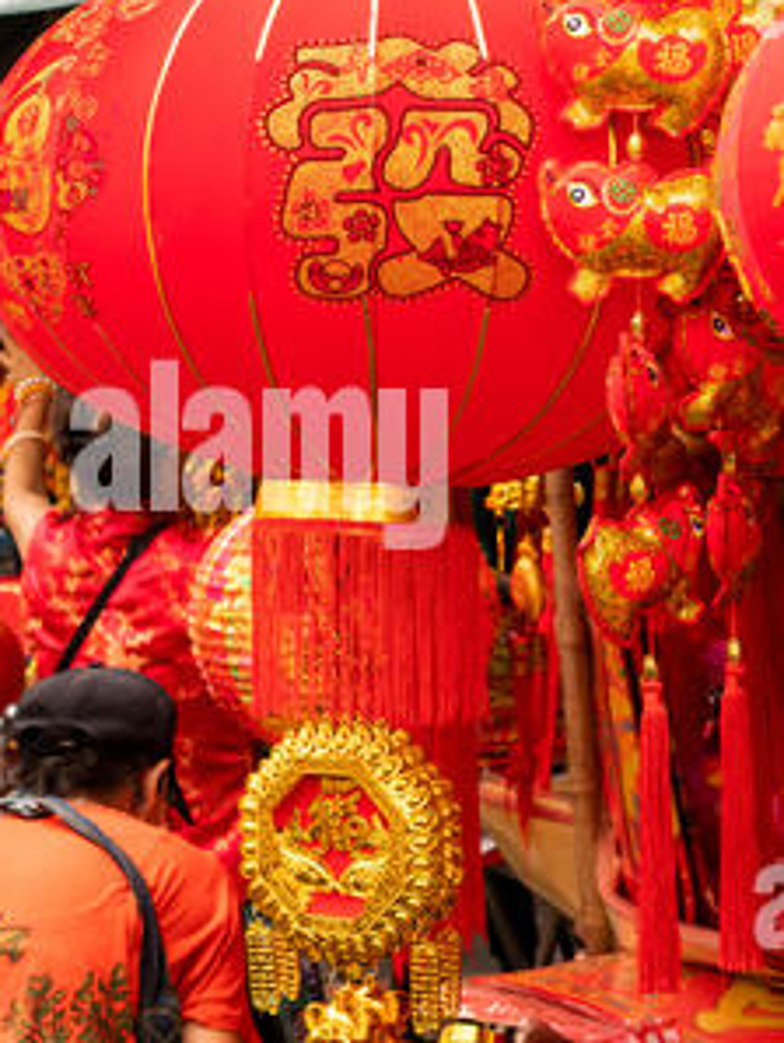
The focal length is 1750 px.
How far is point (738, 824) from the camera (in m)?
1.797
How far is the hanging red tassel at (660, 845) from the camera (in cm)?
183.5
